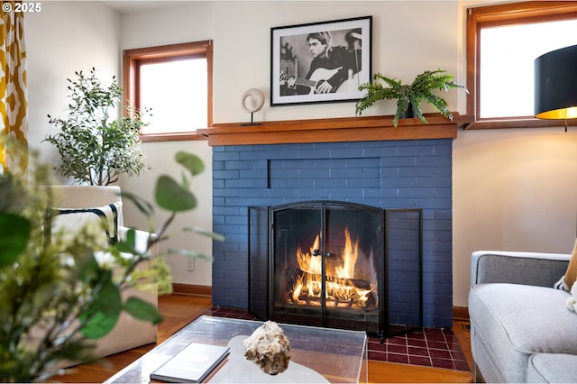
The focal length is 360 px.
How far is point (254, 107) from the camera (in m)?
2.625
